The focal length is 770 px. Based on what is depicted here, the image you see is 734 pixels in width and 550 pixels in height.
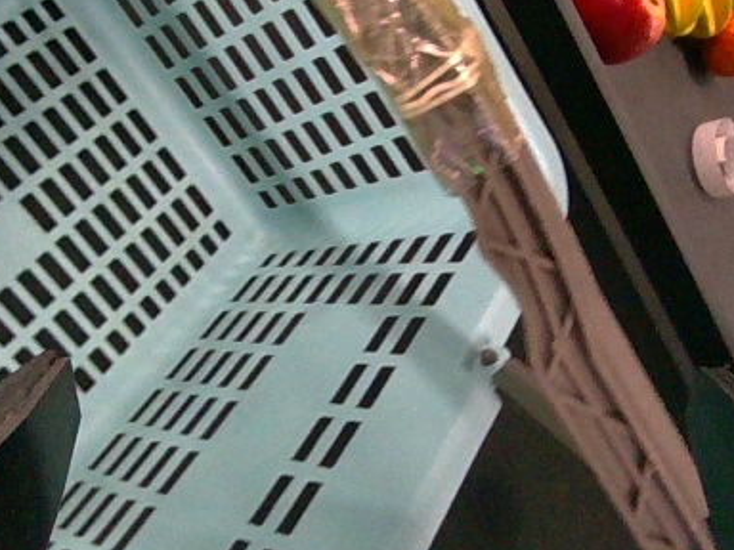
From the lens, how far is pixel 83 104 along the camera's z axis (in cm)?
40.8

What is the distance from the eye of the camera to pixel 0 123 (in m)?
0.374

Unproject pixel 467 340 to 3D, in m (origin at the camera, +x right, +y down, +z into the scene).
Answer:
(0.041, 0.027, 0.318)

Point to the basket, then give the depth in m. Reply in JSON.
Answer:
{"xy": [83, 256], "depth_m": 0.397}

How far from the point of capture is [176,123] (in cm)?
44.9

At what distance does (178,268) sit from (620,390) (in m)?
0.334

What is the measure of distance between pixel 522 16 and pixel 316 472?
1.755 ft

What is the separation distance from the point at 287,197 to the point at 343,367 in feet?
0.502

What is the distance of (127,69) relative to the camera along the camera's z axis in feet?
1.412

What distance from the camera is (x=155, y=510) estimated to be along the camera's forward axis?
0.320 m

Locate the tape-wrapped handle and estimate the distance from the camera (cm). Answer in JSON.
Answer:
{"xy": [539, 295], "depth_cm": 13.9}

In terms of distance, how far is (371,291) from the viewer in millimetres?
382

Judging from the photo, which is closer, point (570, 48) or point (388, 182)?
point (388, 182)

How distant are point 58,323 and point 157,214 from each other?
87 millimetres

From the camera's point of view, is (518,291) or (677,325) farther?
(677,325)

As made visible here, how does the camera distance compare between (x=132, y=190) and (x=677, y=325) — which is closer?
(x=132, y=190)

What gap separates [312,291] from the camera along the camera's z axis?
0.411 meters

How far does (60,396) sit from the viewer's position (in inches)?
3.74

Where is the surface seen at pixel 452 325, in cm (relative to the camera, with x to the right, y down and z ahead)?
(3.6, 2.1, 33.0)
